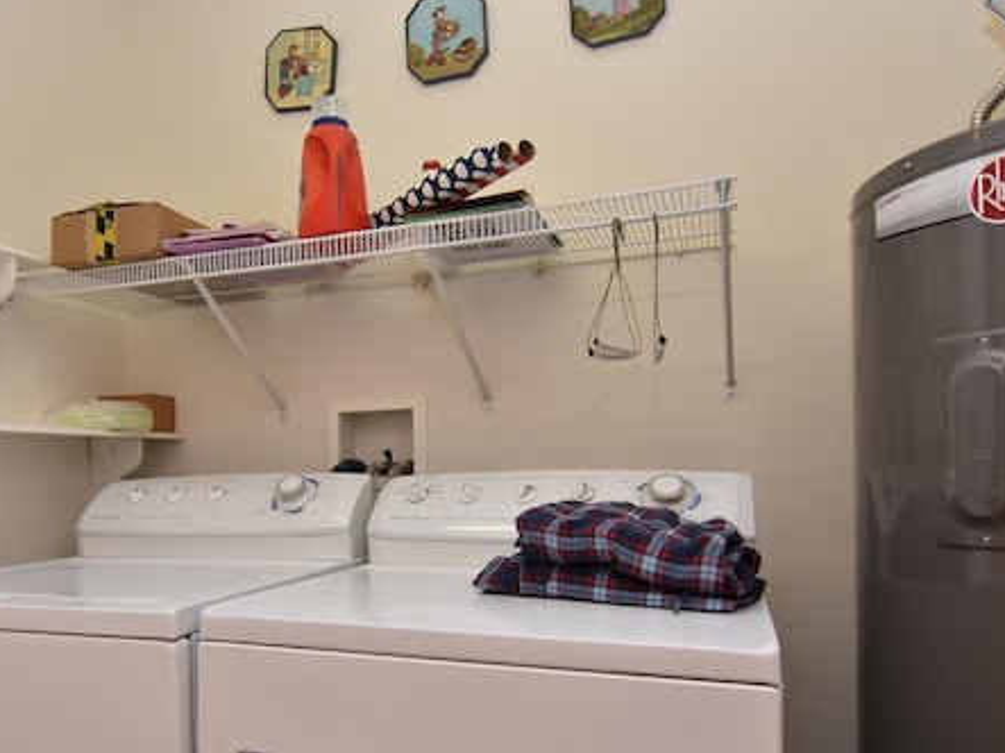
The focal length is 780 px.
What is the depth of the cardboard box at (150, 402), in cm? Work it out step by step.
Edge pixels: (98, 397), (176, 405)
Physical span: about 20.8 cm
Span in pixels = sqrt((176 - 98)^2 + (405 - 397)^2) = 78 px
Depth = focal length * physical span / span in pixels = 780 * 20.8 / 78 = 208.0 cm
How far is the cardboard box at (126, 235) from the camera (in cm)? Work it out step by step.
Edge pixels: (50, 244), (203, 225)
Physical span: about 33.8 cm
Span in pixels = sqrt((203 - 50)^2 + (244 - 225)^2) = 154 px
Depth = focal length * physical span / span in pixels = 780 * 33.8 / 154 = 171.2 cm
